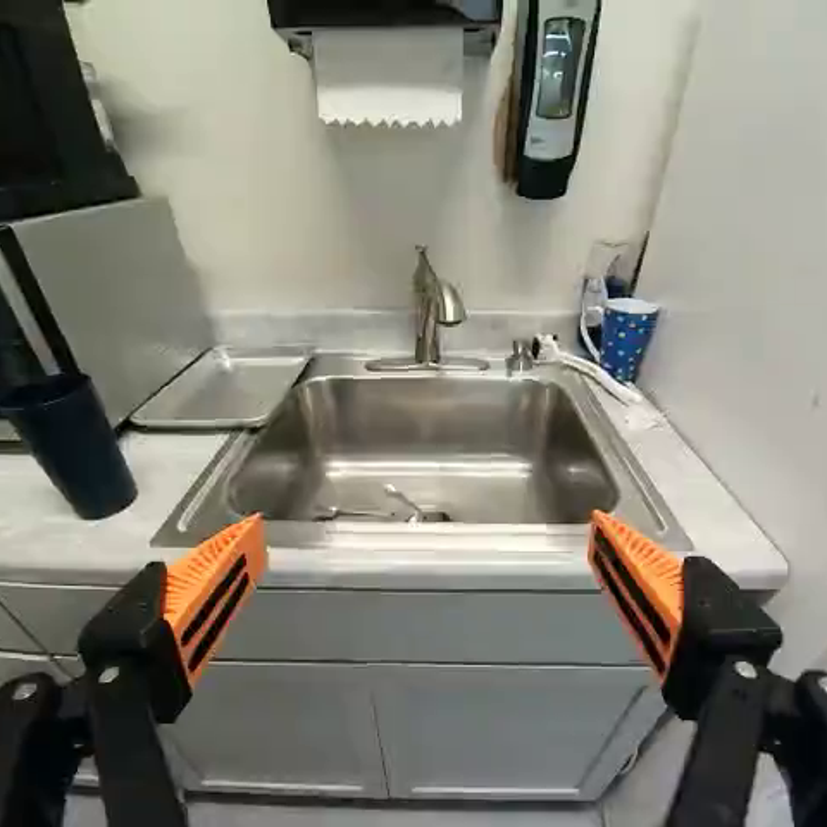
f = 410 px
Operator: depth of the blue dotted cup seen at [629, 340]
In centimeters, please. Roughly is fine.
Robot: 74 cm
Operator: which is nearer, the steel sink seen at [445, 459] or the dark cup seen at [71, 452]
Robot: The dark cup
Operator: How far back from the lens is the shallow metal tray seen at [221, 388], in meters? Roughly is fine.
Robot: 0.80 m
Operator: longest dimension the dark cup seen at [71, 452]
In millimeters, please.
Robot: 177 mm
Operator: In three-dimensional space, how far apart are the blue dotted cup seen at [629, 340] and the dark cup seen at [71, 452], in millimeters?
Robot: 841 mm
